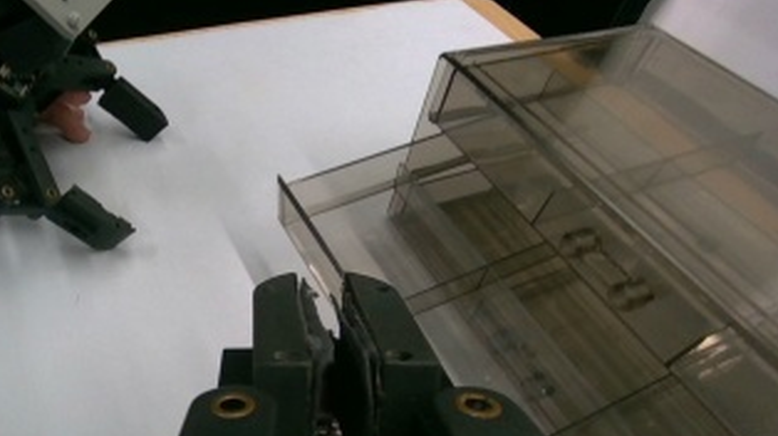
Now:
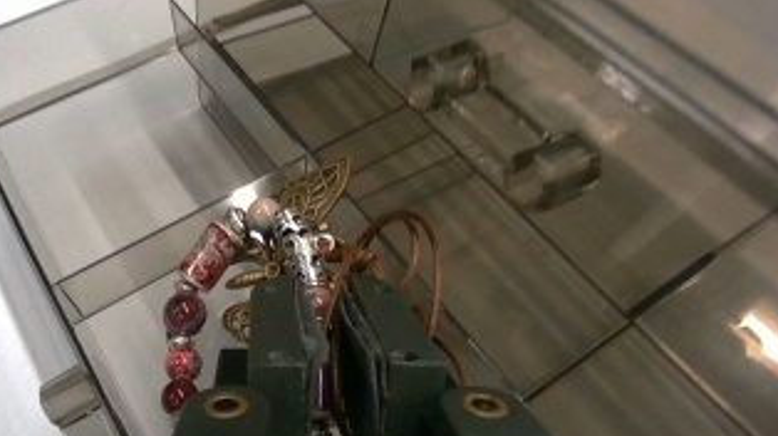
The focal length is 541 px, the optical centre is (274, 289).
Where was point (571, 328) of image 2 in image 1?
[636, 373]
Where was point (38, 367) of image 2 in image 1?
hidden
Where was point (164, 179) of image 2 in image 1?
[366, 263]
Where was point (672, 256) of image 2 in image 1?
[687, 338]
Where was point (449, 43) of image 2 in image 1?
[582, 225]
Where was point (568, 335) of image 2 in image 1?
[635, 377]
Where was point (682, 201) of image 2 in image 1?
[691, 314]
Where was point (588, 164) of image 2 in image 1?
[648, 292]
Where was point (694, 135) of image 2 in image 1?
[695, 287]
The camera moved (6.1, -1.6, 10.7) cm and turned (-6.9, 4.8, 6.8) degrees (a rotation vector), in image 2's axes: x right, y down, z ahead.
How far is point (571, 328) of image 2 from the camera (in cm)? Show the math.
In image 1: (636, 373)
Lens distortion: small
Without the rotation = (636, 373) rotated by (6.9, -4.8, -6.8) degrees = (575, 267)
Shift in y = 267 - 328 = -61 px
Pixels from centre = 267 - 289 = -22 px
Depth = (focal length * move down - pixels from centre * move ahead) / shift = (541 * (-1.6) - (-22) * 10.7) / (-61) = (-865.6 - (-235.4)) / (-61) = -630.2 / (-61) = 10.3 cm
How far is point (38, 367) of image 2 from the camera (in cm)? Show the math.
In image 1: hidden, so can't triangulate
Depth ≈ 15.5 cm
